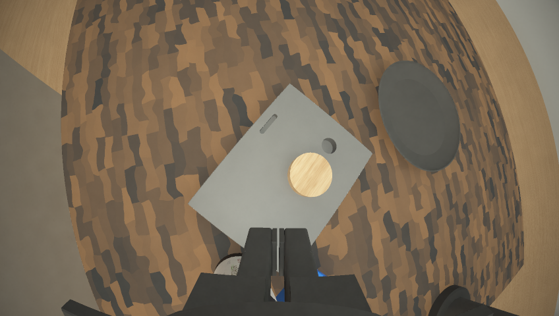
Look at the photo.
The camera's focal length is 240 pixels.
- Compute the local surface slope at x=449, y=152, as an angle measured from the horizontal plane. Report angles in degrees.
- Approx. 30 deg.
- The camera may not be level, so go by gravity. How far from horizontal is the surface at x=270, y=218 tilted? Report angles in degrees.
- Approx. 0 deg.
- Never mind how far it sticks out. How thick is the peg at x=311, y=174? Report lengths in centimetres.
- Approx. 4 centimetres.
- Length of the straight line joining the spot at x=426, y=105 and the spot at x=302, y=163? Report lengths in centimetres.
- Approx. 23 centimetres.
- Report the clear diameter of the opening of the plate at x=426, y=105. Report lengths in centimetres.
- Approx. 16 centimetres.
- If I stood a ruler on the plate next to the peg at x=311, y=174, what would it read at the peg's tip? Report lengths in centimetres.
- Approx. 1 centimetre.
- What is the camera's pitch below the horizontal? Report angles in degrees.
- Approx. 76 deg.
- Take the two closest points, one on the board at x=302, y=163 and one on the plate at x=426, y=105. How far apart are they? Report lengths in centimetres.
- Approx. 3 centimetres.
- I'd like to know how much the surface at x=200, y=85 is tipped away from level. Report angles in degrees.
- Approx. 0 deg.
